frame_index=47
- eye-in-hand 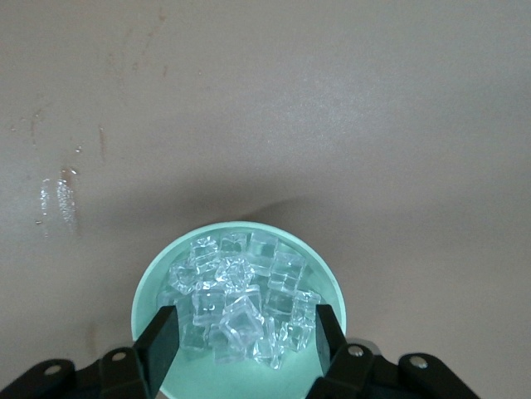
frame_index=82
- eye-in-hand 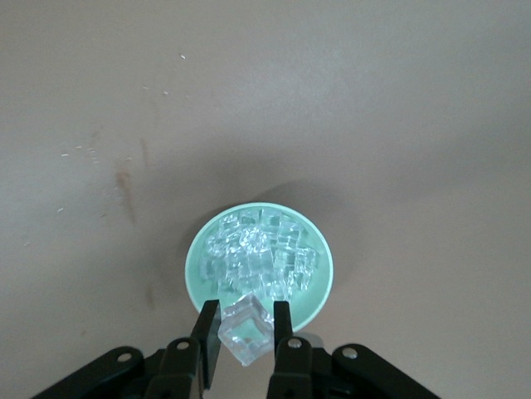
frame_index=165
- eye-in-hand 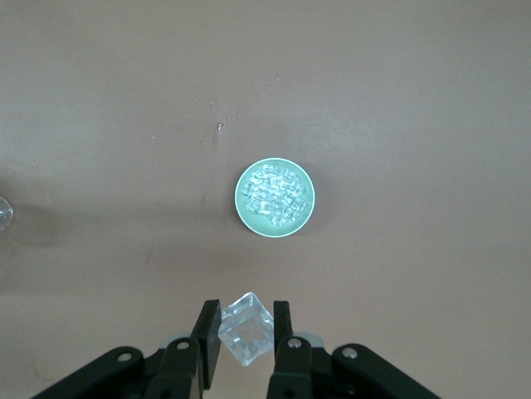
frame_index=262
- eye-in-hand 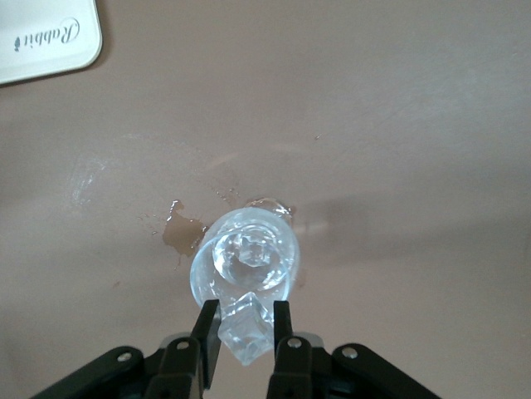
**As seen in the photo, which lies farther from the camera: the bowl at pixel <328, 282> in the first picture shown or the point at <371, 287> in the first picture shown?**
The point at <371, 287> in the first picture shown.

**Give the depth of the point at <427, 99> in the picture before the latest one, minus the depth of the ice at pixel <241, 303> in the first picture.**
0.333 m.

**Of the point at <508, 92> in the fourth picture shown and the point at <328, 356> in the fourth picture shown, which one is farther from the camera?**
The point at <508, 92> in the fourth picture shown.

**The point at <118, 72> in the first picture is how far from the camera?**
0.230 m.

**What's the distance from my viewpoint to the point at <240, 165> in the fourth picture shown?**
0.393 m.

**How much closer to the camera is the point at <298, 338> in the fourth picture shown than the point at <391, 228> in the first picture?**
0.130 m.

